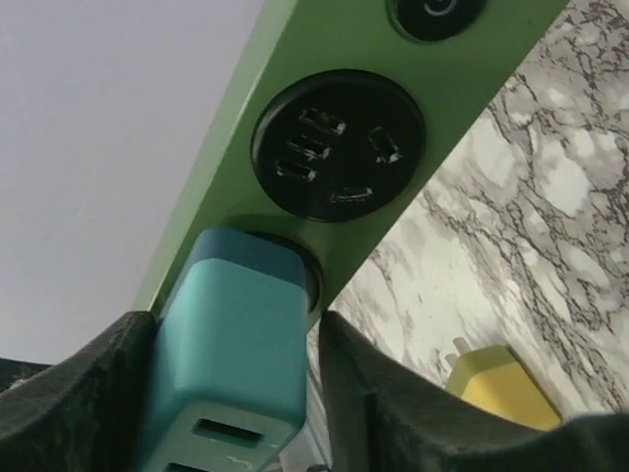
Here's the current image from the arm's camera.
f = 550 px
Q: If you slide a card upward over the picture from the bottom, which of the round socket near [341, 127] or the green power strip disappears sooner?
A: the round socket
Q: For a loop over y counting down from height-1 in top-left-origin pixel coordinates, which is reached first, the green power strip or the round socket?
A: the round socket
